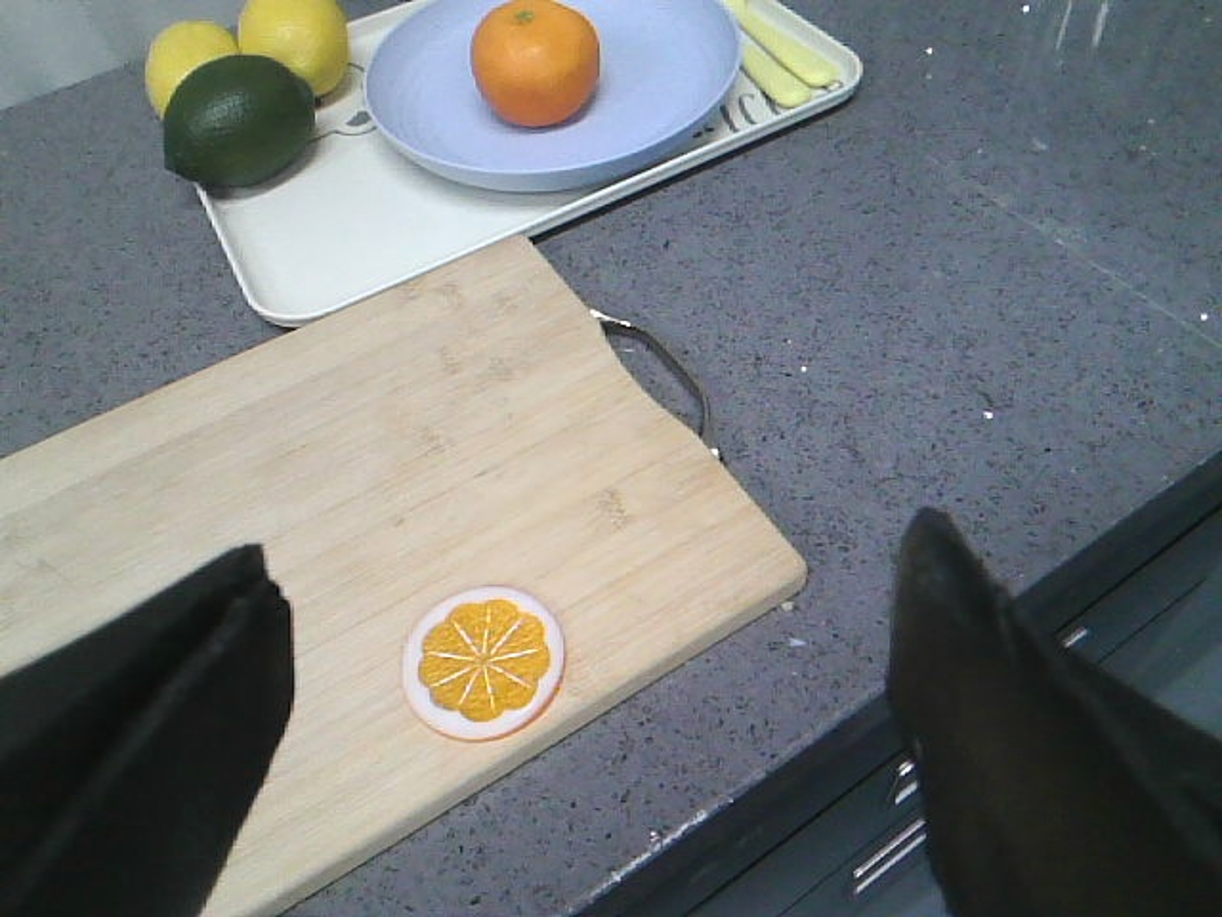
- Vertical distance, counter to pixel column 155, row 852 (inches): 9.7
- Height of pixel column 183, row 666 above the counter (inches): 9.9
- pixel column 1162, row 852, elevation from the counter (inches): 10.0
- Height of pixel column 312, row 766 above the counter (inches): 0.6
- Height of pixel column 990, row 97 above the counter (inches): 0.0
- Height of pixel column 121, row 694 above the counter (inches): 10.2
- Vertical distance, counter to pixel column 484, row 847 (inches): 0.0
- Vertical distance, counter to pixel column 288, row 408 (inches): 0.6
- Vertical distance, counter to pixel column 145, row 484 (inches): 0.6
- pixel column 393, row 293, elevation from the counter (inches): 0.6
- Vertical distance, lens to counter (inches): 12.9
